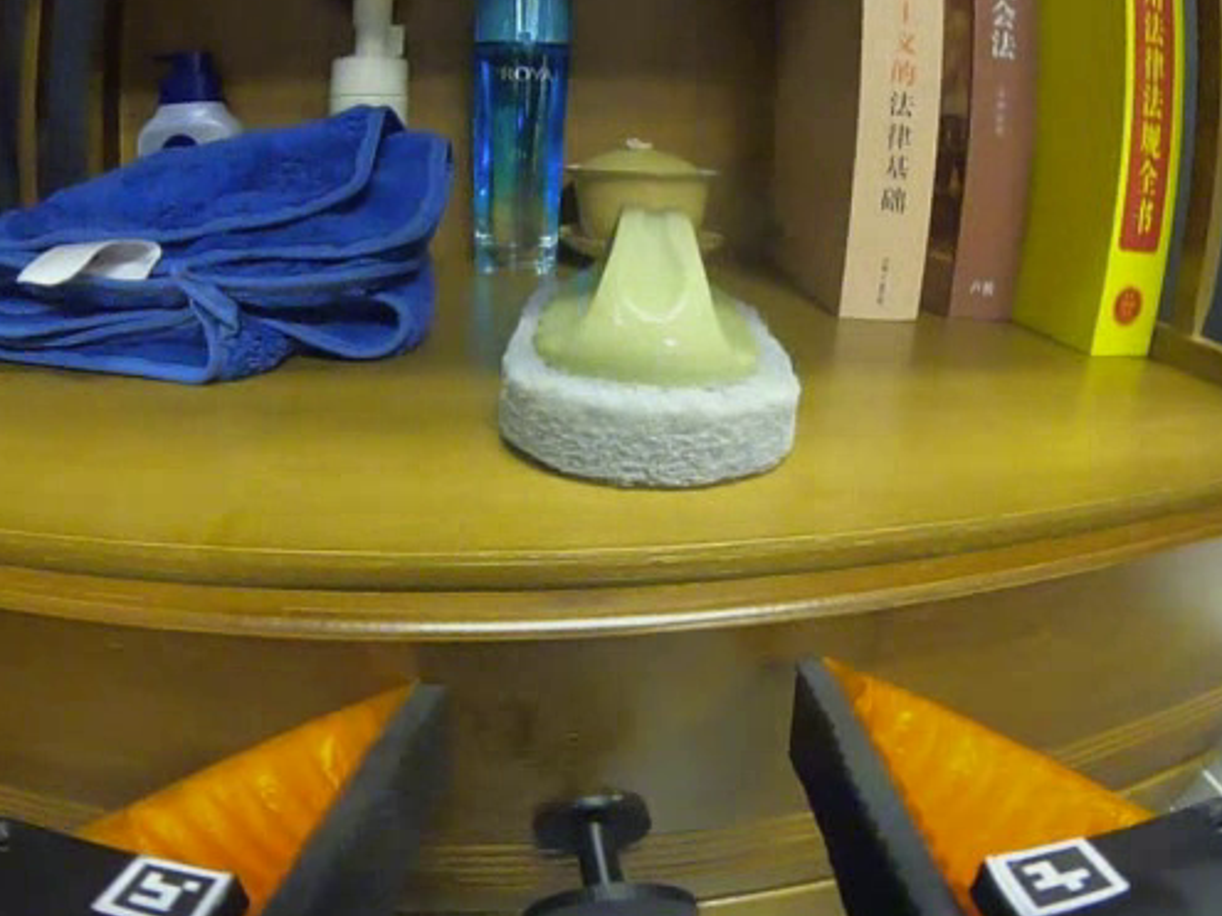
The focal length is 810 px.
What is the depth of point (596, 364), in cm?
18.7
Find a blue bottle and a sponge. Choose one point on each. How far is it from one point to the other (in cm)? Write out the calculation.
Blue bottle: pixel (517, 109), depth: about 41.3 cm
Sponge: pixel (682, 438), depth: about 18.0 cm
Offset across the image: about 18.8 cm
Depth offset = 41.3 - 18.0 = 23.3 cm
Distance = sqrt(offset across the image^2 + depth offset^2) = sqrt(18.8^2 + 23.3^2) = 29.9 cm
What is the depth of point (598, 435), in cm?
18.3
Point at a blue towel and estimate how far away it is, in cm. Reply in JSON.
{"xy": [287, 216], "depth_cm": 25.2}
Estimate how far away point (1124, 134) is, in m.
0.276
